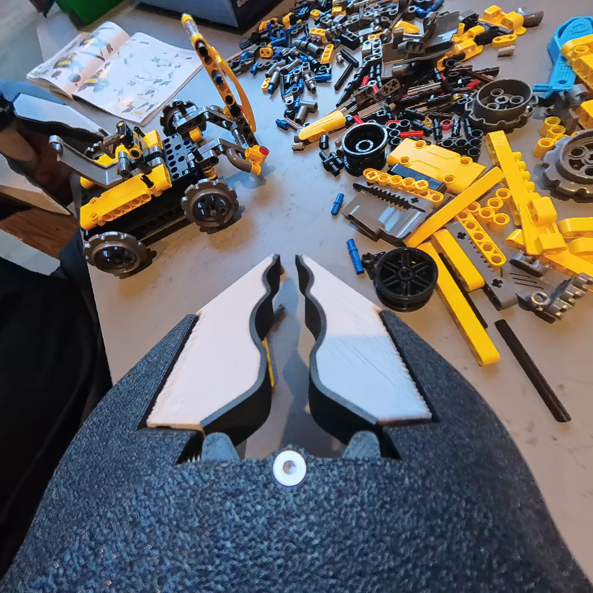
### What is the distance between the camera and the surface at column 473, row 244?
155 millimeters

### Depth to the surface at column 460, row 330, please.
146 millimeters

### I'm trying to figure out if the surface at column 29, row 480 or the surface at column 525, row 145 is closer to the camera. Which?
the surface at column 525, row 145

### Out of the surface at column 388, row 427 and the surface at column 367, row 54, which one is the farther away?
the surface at column 367, row 54

